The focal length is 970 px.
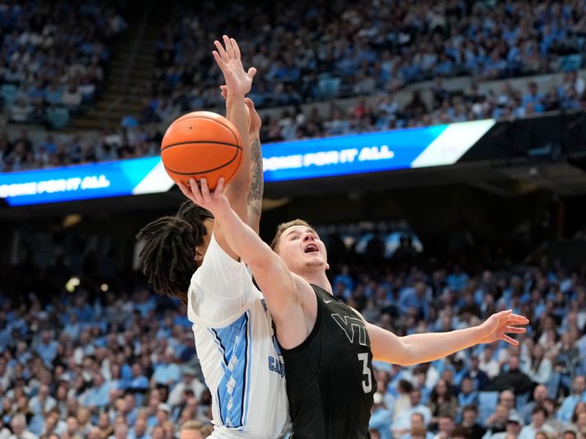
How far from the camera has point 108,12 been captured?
97.2 feet

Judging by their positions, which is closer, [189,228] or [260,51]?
[189,228]

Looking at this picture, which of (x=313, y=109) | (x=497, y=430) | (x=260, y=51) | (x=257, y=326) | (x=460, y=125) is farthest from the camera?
(x=260, y=51)

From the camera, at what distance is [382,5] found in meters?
24.9

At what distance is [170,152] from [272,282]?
2.11ft

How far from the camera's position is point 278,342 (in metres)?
4.02

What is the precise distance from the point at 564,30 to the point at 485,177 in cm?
411

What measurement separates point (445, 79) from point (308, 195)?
3808 mm

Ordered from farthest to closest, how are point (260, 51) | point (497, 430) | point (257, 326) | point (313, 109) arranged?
point (260, 51) > point (313, 109) > point (497, 430) > point (257, 326)

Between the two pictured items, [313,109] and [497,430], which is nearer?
[497,430]

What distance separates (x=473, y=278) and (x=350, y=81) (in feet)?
22.3

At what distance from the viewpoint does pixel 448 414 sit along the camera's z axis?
11.8 metres

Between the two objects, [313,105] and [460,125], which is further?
[313,105]

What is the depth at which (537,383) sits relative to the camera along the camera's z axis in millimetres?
12455

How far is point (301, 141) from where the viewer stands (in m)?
17.8

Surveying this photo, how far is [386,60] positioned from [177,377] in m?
9.64

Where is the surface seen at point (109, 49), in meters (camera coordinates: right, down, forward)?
(-5.45, -5.06, 28.80)

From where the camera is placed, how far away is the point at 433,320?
1546 cm

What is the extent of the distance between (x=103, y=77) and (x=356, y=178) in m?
12.3

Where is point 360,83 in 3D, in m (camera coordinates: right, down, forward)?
(1.50, -3.03, 21.63)

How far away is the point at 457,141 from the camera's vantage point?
1612 centimetres

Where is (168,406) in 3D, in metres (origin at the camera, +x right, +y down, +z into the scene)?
(-1.88, 2.82, 14.67)

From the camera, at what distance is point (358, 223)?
2293 cm
